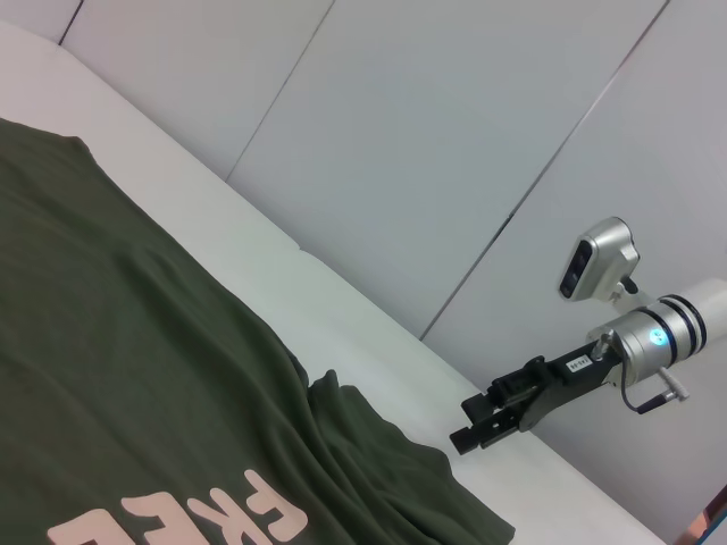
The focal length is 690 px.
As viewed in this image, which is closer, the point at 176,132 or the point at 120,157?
the point at 120,157

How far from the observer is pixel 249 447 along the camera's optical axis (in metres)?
0.421

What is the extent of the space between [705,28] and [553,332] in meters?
0.386

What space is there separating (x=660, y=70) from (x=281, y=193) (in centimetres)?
50.7

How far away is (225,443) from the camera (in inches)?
16.08

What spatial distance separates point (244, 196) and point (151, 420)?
0.653 m

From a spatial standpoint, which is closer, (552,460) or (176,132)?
(552,460)

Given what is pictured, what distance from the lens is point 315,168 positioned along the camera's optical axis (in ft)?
3.175

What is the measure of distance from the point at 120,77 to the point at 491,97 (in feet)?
1.894

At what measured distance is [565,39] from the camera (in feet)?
2.763

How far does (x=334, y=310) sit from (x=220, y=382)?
12.60 inches

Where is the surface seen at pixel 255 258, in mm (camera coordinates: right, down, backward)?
(-113, -21, -774)

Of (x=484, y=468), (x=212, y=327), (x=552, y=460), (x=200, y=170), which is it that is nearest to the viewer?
(x=212, y=327)

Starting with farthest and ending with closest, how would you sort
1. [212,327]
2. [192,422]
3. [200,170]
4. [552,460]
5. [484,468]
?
[200,170] > [552,460] > [484,468] > [212,327] > [192,422]

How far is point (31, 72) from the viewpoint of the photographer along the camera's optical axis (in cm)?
88.2

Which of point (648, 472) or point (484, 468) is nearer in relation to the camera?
point (484, 468)

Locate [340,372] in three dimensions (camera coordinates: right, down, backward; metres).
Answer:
(-0.014, 0.087, -0.624)

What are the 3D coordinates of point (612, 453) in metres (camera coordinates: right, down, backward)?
(0.305, 0.210, -0.829)

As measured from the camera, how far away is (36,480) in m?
0.296

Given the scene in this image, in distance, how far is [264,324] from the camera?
0.582 metres

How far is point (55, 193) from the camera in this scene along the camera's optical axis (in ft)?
1.905

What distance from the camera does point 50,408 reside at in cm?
34.3

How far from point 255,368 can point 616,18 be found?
0.616m
